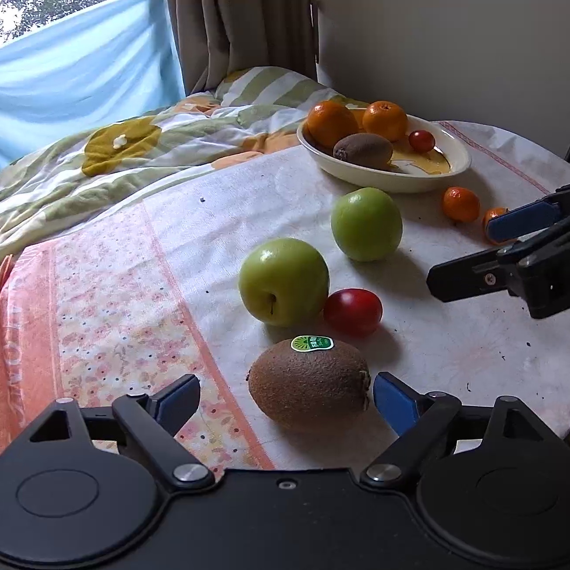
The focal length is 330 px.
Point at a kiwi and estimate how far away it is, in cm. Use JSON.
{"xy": [313, 390], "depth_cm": 14.4}
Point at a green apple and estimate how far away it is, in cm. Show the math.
Position in the image: (283, 278)
Endpoints: (238, 282), (329, 282)
Size in the image = 329 - 238 = 91 px
Physical size ≈ 5.3 cm
Distance from the camera = focal length · physical size / size in the image = 330 · 5.3 / 91 = 19.2 cm
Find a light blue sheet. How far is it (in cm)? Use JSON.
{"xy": [101, 66], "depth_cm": 94.3}
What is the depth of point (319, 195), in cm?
30.3
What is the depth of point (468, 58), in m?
0.666
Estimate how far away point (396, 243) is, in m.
0.228
